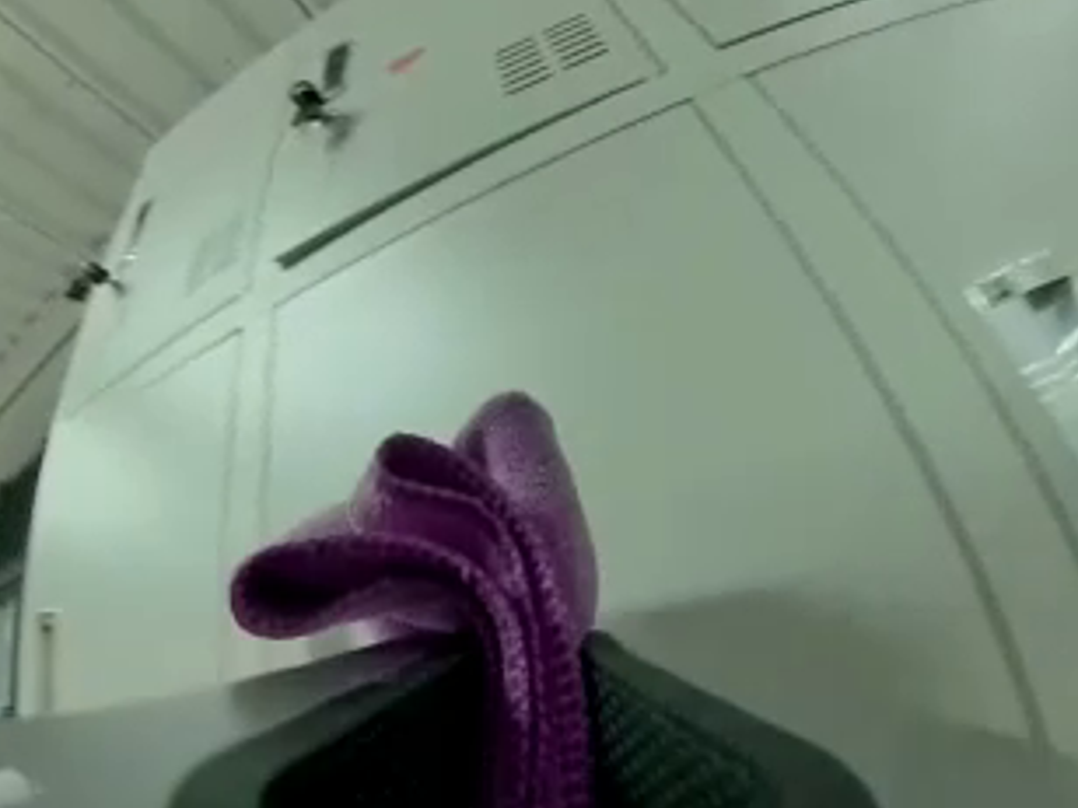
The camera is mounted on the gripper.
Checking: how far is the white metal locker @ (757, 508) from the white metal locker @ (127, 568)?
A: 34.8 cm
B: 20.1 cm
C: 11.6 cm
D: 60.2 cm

A

